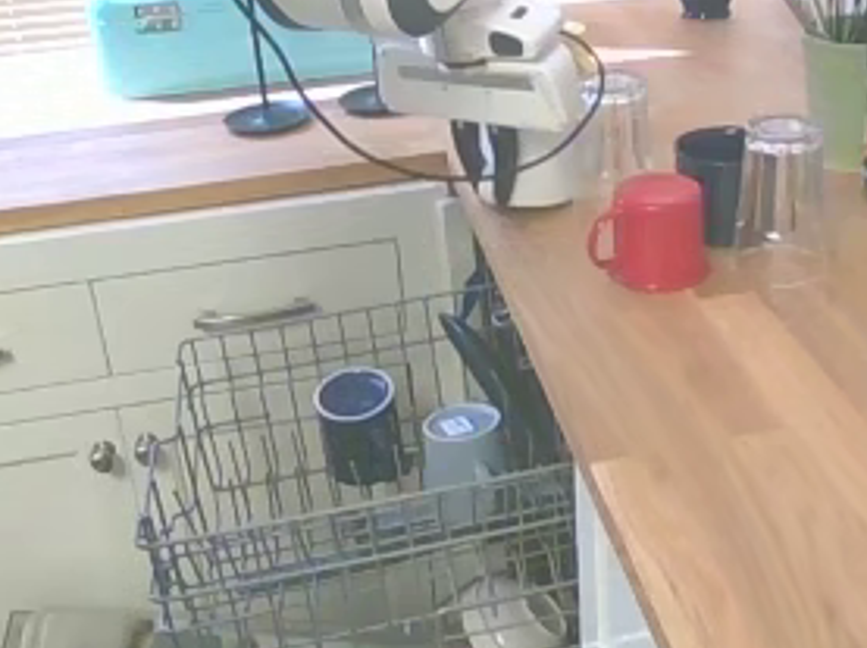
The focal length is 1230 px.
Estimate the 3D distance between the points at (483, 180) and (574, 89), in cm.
14.7
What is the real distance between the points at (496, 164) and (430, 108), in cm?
8.1
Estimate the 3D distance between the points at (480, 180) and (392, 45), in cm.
15.5
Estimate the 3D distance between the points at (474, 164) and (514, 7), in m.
0.171
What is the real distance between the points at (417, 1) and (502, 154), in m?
0.235
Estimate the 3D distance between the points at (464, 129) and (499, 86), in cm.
7.5
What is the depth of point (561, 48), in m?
1.080
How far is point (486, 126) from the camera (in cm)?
113.9
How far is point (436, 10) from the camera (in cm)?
96.7
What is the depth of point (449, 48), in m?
1.067
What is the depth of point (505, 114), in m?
1.111
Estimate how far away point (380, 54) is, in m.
1.143
